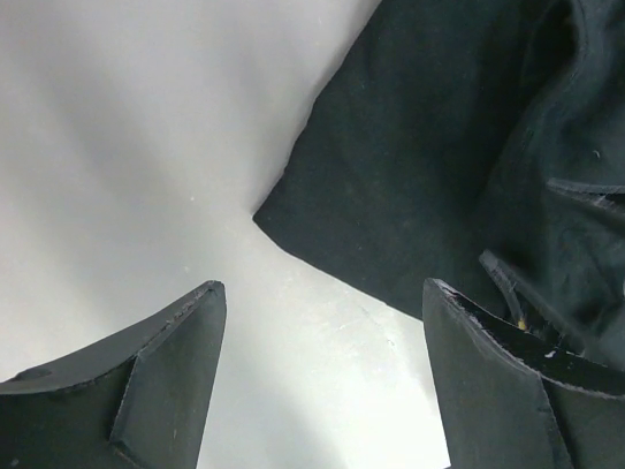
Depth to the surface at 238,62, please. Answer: 8.4 inches, roughly.
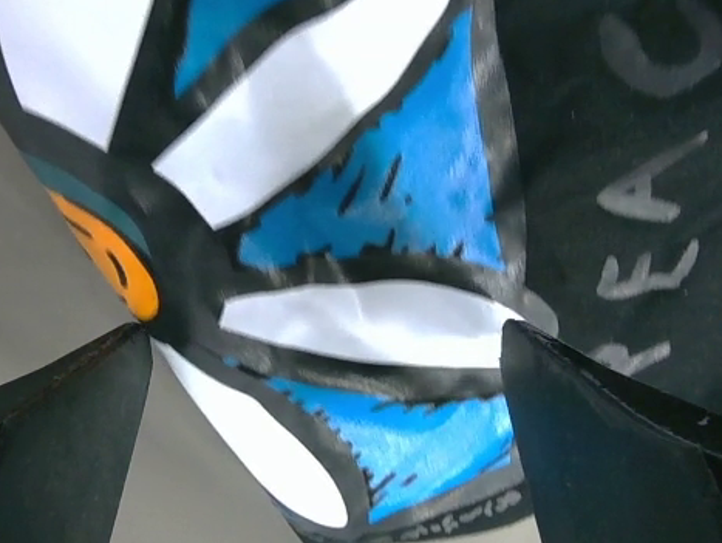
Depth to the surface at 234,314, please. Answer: 5.2 inches, roughly.
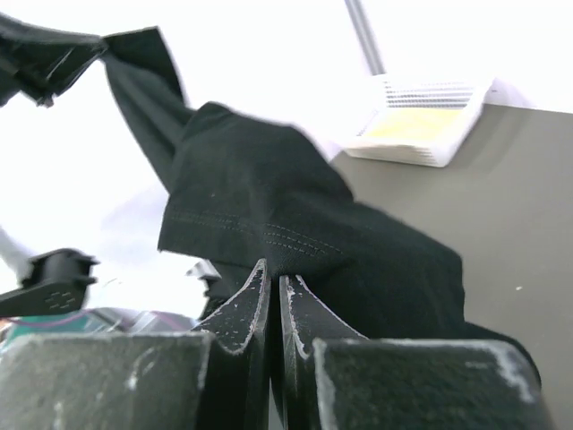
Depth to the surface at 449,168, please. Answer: 30.0 inches, roughly.
